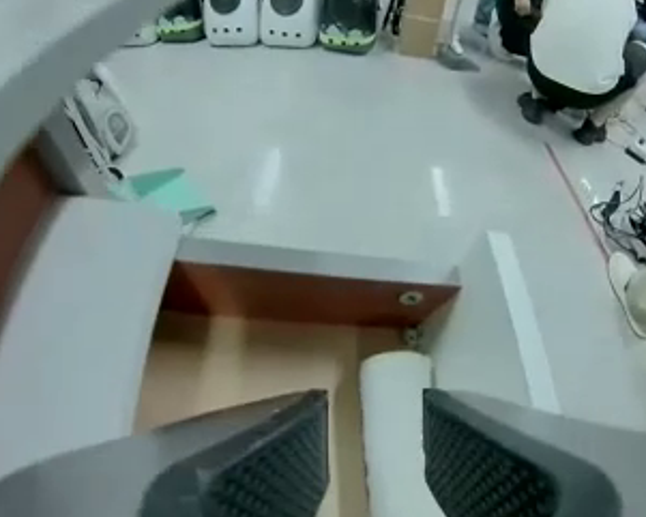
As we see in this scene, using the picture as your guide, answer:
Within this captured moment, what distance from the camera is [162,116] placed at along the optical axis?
124.3 centimetres

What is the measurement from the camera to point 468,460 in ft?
0.262

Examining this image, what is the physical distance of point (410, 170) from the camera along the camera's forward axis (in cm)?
107.7

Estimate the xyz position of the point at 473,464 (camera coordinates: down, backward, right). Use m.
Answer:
(0.060, -0.078, 0.040)

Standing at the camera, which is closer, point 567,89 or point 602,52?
point 602,52

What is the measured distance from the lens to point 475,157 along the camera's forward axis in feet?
3.686

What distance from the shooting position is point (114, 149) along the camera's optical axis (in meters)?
1.048

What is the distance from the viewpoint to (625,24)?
743mm

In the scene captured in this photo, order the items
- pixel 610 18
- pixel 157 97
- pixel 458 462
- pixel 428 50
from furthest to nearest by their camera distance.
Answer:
pixel 428 50 → pixel 157 97 → pixel 610 18 → pixel 458 462

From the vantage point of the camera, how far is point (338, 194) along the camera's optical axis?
100.9cm

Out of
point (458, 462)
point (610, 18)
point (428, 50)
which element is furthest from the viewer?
point (428, 50)

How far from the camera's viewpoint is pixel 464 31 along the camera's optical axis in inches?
75.96

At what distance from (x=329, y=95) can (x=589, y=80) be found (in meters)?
1.133

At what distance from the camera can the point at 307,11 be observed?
143.1cm

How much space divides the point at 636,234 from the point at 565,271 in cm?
38.1

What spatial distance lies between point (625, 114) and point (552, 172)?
43.79 inches

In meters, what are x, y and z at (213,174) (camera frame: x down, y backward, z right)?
(-0.273, -1.051, -0.370)

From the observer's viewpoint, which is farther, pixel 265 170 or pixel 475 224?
pixel 265 170

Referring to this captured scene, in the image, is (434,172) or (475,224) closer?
(475,224)

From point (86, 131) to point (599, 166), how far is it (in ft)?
6.266

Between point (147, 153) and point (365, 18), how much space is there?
1243mm

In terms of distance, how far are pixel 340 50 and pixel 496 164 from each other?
1.098m

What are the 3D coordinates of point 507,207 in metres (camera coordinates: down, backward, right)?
(-0.175, -0.987, 0.636)
